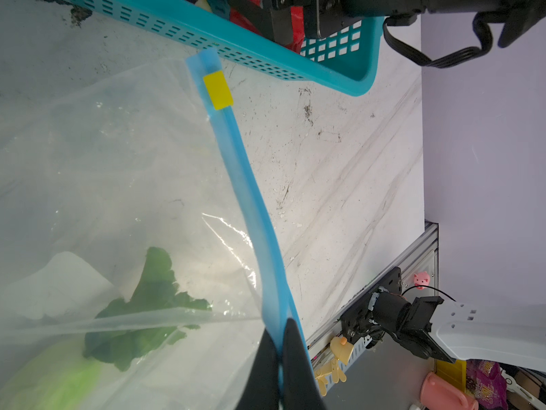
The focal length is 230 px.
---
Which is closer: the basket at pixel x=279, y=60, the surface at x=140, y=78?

The basket at pixel x=279, y=60

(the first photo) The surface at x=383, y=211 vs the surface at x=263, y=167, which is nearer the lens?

The surface at x=263, y=167

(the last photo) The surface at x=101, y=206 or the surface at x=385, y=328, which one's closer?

The surface at x=101, y=206

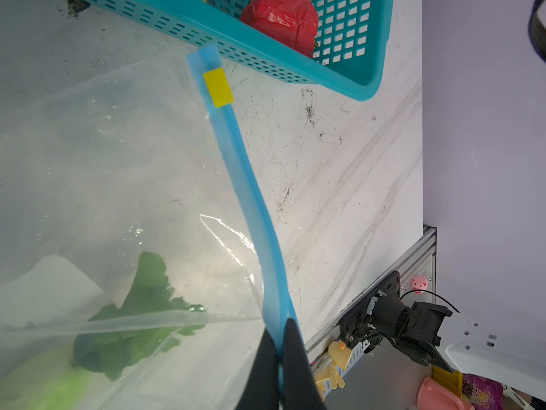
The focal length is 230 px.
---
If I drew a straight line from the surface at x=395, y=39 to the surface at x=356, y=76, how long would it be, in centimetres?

~27.3 centimetres

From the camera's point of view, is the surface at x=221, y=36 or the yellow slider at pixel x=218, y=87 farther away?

The surface at x=221, y=36

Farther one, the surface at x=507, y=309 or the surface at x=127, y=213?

The surface at x=507, y=309

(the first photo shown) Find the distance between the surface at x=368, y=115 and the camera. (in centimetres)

~39.7 centimetres

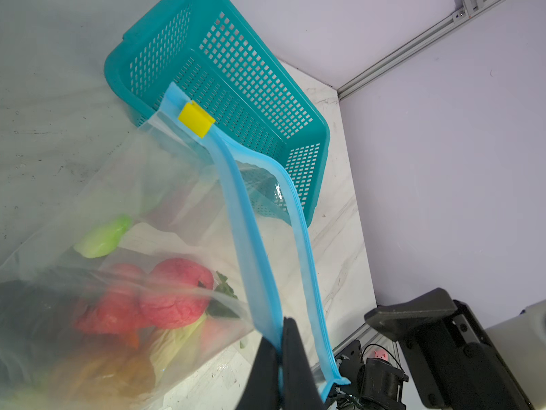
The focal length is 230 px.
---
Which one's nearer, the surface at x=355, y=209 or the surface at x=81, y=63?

The surface at x=81, y=63

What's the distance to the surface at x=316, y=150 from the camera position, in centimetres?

~50.6 centimetres

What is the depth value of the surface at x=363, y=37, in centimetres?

~61.2 centimetres

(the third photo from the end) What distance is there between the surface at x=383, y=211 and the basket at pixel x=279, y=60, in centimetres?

~38.6 centimetres

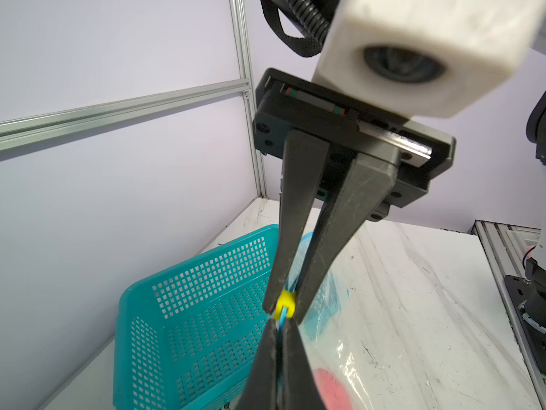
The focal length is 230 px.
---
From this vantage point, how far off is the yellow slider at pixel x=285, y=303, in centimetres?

~10.7 centimetres

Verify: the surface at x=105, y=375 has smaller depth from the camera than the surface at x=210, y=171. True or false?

True

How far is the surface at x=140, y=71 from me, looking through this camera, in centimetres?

~47.9 centimetres

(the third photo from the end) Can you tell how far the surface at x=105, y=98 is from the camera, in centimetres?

~19.3 centimetres

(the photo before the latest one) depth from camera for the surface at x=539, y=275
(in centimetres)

~50.5 centimetres

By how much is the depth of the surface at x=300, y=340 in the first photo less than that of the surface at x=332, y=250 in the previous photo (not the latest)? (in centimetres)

54.3 centimetres

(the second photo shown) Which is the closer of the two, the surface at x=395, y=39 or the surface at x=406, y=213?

The surface at x=395, y=39

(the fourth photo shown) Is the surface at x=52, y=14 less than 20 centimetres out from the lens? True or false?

False

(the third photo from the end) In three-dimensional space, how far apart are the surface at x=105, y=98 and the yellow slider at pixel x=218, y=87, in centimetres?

~15.8 centimetres

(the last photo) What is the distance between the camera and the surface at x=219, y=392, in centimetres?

~29.4 centimetres

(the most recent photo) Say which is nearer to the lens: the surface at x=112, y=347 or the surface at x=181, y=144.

The surface at x=112, y=347

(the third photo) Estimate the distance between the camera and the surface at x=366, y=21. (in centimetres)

~56.4 centimetres

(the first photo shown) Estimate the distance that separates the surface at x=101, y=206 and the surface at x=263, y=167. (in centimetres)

~16.8 centimetres

